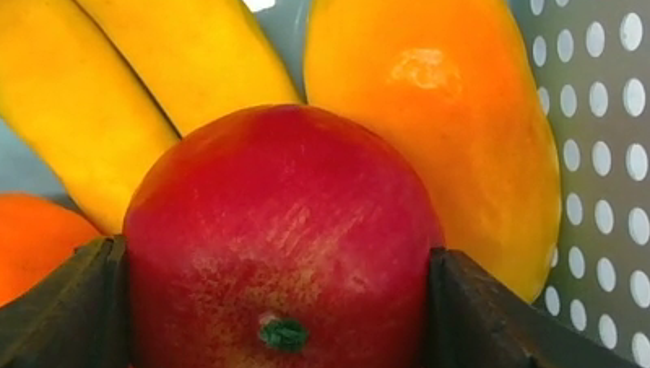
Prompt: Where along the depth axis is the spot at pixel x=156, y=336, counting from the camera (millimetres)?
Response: The camera sees the spot at pixel x=156, y=336 at a depth of 125mm.

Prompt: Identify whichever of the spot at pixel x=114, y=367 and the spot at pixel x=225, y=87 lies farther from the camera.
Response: Of the pair the spot at pixel x=114, y=367 and the spot at pixel x=225, y=87, the one farther out is the spot at pixel x=225, y=87.

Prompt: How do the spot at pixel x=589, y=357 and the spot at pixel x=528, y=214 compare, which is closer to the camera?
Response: Of the spot at pixel x=589, y=357 and the spot at pixel x=528, y=214, nearest the camera position is the spot at pixel x=589, y=357.

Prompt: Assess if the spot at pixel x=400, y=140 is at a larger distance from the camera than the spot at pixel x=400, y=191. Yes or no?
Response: Yes

